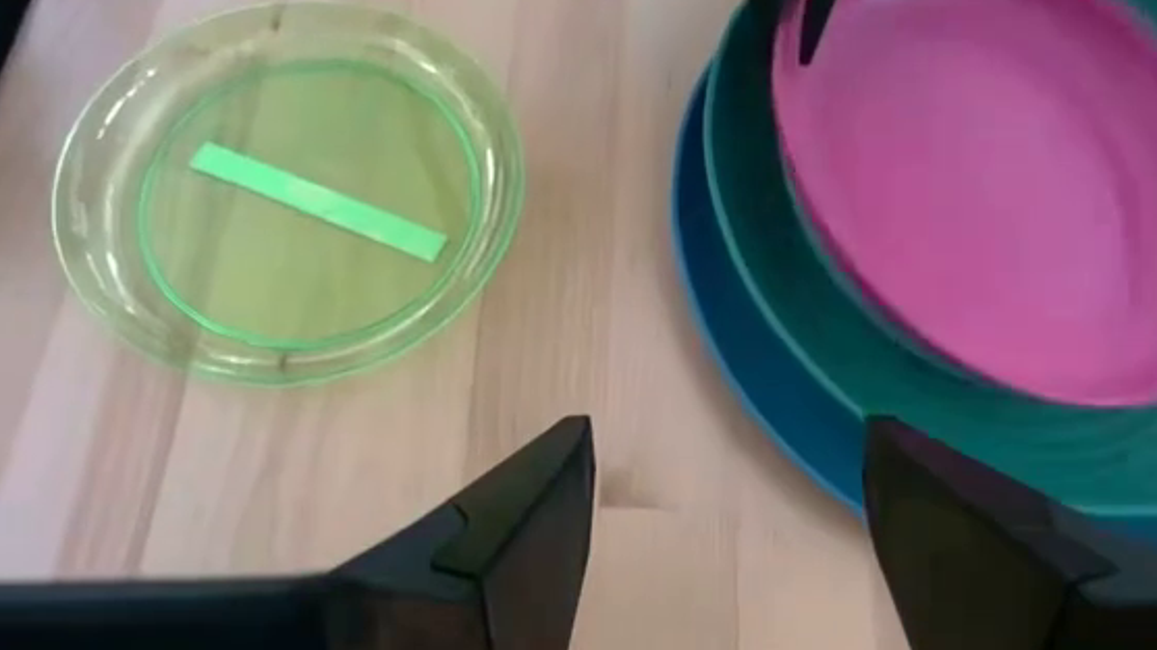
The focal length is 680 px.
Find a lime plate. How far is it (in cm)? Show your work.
Location: (289, 192)
Edge pixels: (55, 193), (522, 193)
Apparent span = 522 - 55 = 467 px
Real span ≈ 16.7 cm
Distance from the camera = focal length × real span / apparent span = 680 × 16.7 / 467 = 24.3 cm
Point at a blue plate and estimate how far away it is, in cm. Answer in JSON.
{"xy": [746, 399], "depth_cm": 22.8}
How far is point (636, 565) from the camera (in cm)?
22.3
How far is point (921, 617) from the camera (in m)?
0.088
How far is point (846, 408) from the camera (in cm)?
23.0
